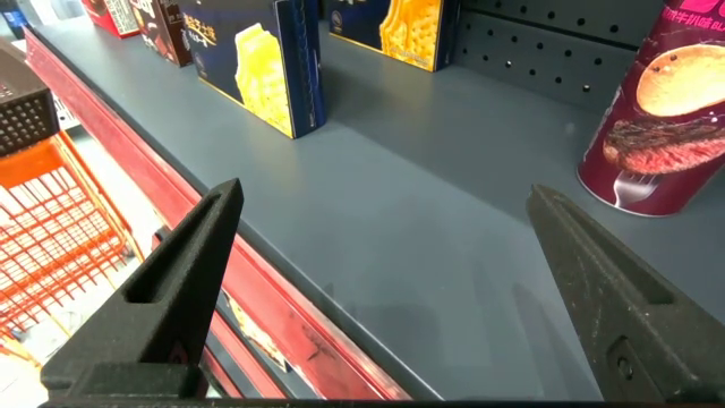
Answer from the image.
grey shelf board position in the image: (409, 215)
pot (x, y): no pot visible
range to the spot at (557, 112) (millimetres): 331
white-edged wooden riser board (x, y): no white-edged wooden riser board visible
